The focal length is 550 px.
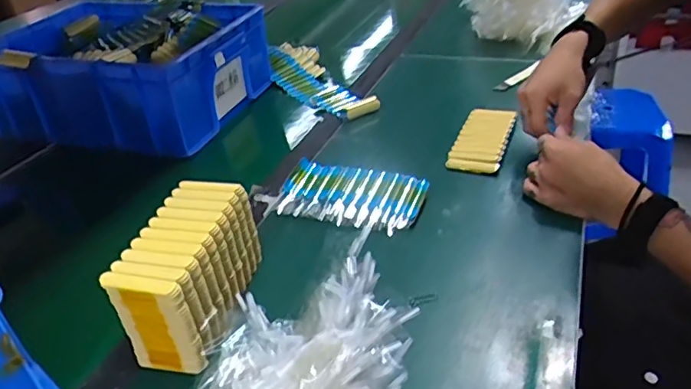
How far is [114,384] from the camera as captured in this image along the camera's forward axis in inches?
18.63

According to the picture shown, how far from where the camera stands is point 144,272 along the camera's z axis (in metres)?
0.44

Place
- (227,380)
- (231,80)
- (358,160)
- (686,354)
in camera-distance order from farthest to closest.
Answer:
(231,80) → (358,160) → (686,354) → (227,380)

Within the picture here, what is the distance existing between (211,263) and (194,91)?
42.4cm

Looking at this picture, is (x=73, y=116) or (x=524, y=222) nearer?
(x=524, y=222)

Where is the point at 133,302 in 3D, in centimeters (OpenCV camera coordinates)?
(-16.6, 8.4, 43.3)

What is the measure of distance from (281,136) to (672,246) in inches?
27.13

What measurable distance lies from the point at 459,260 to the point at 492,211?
10.3cm

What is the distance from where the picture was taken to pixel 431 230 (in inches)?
24.52

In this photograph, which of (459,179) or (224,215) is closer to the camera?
(224,215)

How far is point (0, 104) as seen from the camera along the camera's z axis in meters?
0.92

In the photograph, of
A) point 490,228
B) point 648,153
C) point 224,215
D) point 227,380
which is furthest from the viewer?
point 648,153

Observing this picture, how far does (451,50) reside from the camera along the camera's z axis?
4.648 feet

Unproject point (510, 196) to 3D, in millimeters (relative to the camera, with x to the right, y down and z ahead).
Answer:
(197, 2, 660)

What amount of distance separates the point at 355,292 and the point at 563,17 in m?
0.97

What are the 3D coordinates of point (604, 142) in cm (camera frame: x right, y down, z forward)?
(83.8, -16.8, 179.2)

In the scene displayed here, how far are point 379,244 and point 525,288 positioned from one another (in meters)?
0.15

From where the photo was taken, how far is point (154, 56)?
2.873ft

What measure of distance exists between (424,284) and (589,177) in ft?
0.78

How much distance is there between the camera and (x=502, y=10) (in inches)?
42.47

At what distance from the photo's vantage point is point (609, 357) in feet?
2.47

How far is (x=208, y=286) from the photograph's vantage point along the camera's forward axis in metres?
0.48
